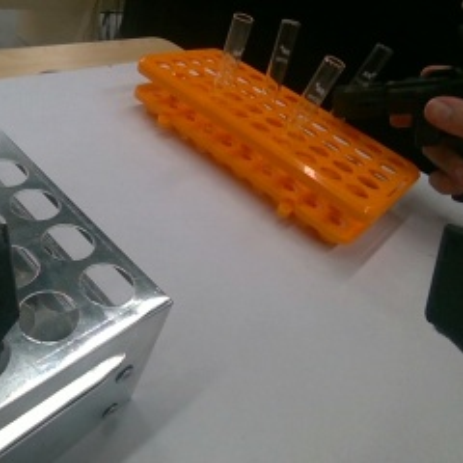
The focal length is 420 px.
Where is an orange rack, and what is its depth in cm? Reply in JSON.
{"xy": [328, 174], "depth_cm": 31.2}
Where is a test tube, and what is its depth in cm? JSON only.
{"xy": [290, 26], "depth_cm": 33.1}
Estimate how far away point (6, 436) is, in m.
0.125
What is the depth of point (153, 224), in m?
0.286
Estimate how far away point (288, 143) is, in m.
0.325
